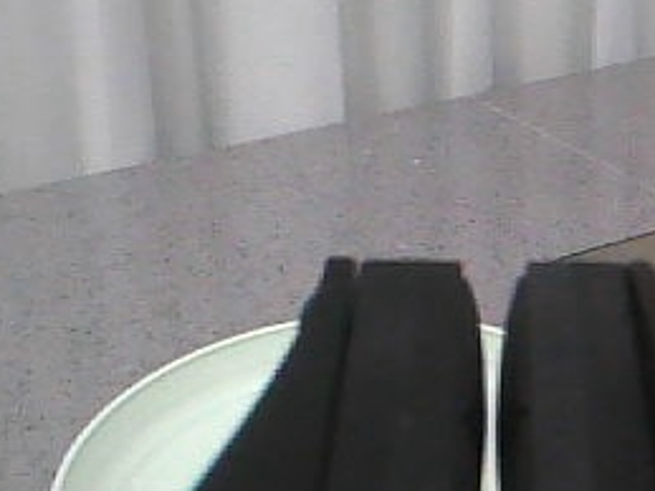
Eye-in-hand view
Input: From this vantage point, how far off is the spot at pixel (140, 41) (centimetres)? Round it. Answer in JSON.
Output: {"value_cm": 80}
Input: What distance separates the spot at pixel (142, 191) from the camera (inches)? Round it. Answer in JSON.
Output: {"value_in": 31}
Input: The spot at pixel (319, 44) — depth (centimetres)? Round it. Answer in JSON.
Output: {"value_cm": 84}
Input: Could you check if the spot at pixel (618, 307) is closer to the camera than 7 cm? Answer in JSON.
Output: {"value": false}
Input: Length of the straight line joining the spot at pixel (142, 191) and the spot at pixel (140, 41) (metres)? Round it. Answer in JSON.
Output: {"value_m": 0.10}
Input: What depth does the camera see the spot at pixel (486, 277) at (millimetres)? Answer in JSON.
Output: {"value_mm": 637}
